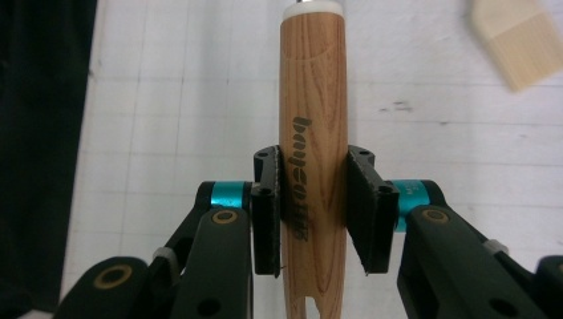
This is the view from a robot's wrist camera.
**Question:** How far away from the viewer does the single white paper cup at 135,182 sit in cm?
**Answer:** I don't see a single white paper cup.

